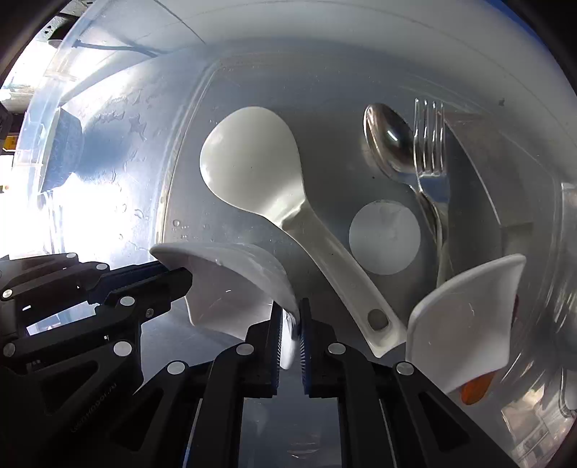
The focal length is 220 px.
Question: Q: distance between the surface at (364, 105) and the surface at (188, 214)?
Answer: 17.5 centimetres

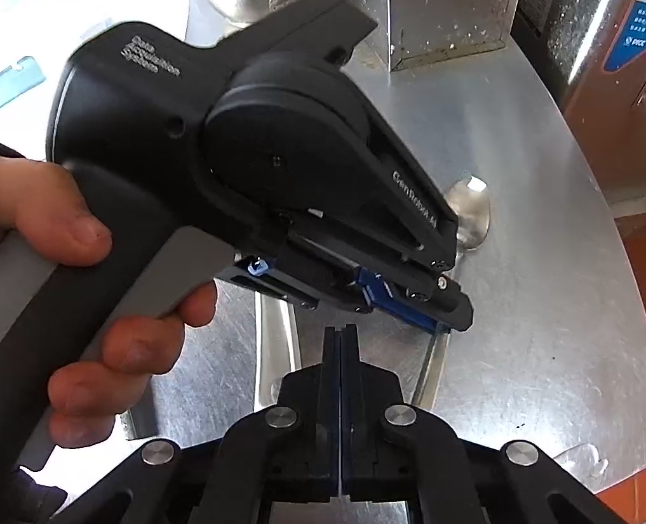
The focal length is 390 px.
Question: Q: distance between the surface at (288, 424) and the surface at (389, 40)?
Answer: 27.2 centimetres

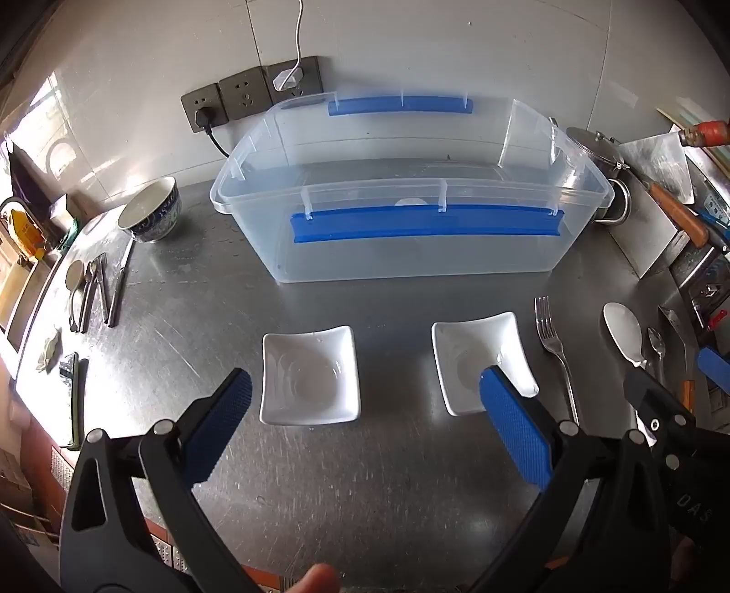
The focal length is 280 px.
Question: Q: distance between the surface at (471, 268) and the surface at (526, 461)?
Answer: 25.8 centimetres

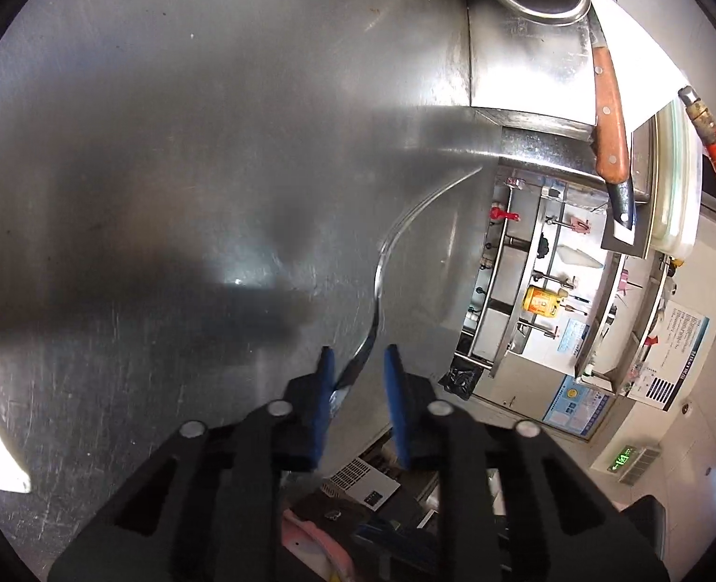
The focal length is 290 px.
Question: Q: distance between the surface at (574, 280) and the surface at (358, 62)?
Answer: 284.7 centimetres

